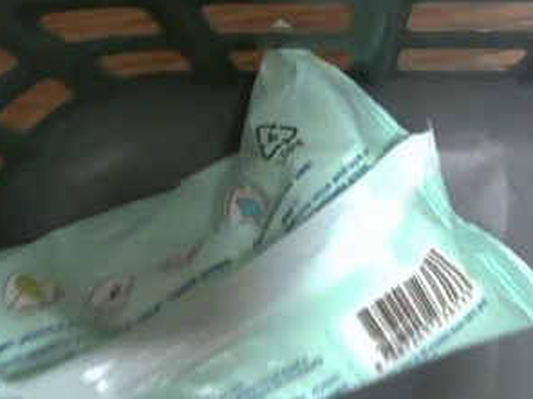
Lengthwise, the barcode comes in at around 0.024 m.
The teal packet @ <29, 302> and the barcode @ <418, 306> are 0.084 m apart.
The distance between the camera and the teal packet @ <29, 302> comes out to 0.128 m.
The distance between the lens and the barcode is 0.118 m.
